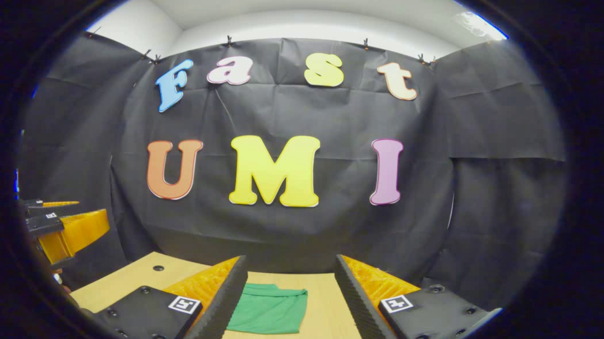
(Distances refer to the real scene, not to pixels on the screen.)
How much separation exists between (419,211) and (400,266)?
32.6 centimetres

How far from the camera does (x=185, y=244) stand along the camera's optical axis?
2.145 ft

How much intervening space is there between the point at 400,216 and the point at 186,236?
968 mm

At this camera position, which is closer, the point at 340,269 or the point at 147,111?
the point at 340,269

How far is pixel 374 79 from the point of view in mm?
816

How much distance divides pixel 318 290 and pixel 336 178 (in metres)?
0.512

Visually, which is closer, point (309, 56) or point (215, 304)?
point (215, 304)

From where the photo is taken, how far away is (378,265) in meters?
0.713

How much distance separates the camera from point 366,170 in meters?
0.739

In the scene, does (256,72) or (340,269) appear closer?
(340,269)

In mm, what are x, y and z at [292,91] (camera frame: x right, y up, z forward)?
(-37, 406, 781)

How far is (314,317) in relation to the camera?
1.251 ft

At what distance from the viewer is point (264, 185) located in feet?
2.364

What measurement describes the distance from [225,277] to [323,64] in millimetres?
1026

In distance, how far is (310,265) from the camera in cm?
70.8

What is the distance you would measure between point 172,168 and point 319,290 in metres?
0.857

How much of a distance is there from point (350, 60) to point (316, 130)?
0.546m

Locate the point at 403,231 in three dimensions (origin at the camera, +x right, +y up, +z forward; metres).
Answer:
(0.471, -0.309, 0.713)

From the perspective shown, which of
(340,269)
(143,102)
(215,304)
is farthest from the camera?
(143,102)

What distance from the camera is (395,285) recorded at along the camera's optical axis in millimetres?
79

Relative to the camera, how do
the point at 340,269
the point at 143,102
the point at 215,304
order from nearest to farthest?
1. the point at 215,304
2. the point at 340,269
3. the point at 143,102

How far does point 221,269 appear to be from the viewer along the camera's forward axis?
0.339ft

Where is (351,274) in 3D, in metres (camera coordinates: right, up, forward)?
(0.035, -0.079, 0.102)
